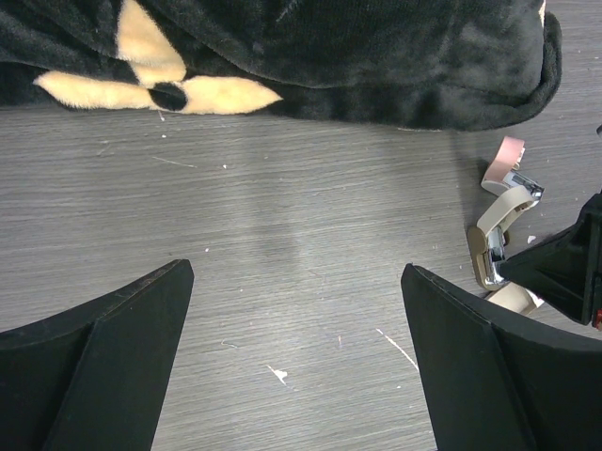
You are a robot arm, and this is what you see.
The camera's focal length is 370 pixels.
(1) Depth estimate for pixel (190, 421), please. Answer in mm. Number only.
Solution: 312
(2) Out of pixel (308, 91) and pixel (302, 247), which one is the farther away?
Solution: pixel (302, 247)
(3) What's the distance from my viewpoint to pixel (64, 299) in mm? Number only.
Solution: 296
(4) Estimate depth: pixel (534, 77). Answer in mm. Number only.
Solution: 287
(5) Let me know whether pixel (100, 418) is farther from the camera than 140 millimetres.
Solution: no
